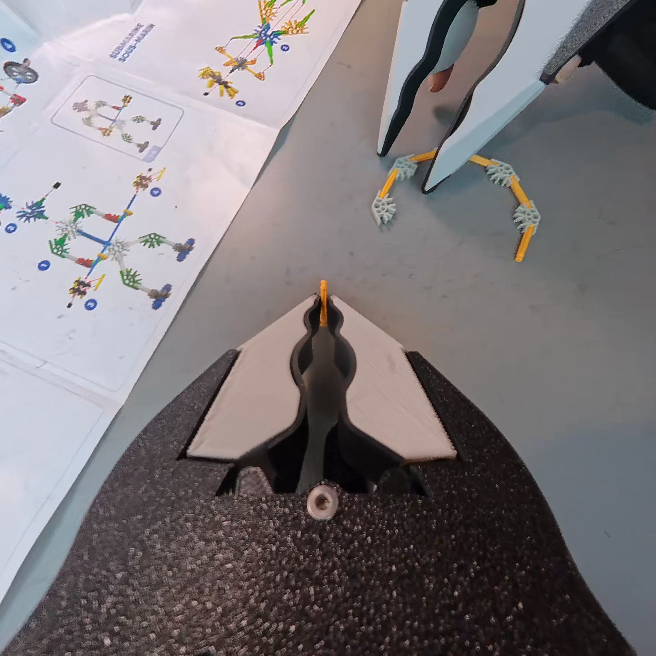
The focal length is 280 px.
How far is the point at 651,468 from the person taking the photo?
0.472ft

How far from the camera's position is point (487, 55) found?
20.8cm

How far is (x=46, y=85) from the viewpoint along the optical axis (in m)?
0.186

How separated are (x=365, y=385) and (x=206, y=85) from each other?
9.31 inches

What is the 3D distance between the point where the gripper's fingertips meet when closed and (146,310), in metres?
0.102

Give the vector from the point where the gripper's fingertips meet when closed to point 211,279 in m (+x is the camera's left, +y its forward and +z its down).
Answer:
(0.068, 0.008, -0.014)

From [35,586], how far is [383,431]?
6.95 inches

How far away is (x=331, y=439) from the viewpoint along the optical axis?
0.142 meters

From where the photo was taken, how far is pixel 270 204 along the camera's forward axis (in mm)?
173

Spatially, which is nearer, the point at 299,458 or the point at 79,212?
the point at 299,458

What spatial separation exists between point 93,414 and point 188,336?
5.9 centimetres

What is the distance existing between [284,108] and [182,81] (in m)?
0.074

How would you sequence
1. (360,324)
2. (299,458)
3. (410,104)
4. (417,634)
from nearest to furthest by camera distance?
(417,634), (360,324), (299,458), (410,104)

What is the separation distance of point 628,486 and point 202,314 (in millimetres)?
243

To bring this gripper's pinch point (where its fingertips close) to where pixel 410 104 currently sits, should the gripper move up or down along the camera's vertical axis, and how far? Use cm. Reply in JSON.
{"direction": "up", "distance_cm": 11.5}

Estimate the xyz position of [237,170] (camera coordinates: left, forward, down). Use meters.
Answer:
(0.059, 0.178, -0.102)

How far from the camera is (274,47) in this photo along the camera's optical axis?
20.3 cm

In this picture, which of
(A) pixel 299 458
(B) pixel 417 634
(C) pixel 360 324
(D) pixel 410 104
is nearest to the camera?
(B) pixel 417 634

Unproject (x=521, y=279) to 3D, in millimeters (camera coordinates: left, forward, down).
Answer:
(-118, 167, -30)

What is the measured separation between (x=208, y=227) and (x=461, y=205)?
161 mm

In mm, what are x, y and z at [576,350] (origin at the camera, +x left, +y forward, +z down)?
(-143, 158, 13)

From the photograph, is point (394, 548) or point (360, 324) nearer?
point (394, 548)

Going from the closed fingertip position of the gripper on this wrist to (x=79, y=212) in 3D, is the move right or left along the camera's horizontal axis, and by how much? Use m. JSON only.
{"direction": "left", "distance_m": 0.151}

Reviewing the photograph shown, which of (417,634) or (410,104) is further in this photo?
(410,104)

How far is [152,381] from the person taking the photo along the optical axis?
0.478 ft

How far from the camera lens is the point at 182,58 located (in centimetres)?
19.7

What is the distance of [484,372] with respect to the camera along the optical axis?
15.3 cm
